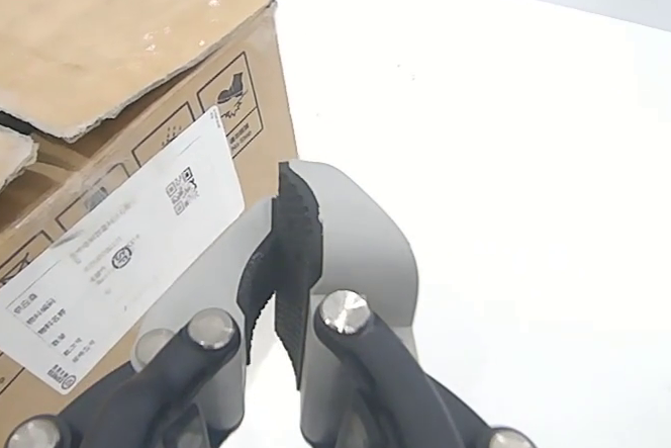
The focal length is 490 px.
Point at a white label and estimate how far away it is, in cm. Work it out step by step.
Position in the image: (110, 265)
Edges: (13, 358), (234, 165)
Size in pixels = √((234 − 13)² + (358 − 165)²) = 293 px
Real size ≈ 12.8 cm
Depth = focal length × real size / size in pixels = 490 × 12.8 / 293 = 21.4 cm
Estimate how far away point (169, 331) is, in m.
0.087
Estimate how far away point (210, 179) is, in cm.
24.1
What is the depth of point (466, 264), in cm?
30.6
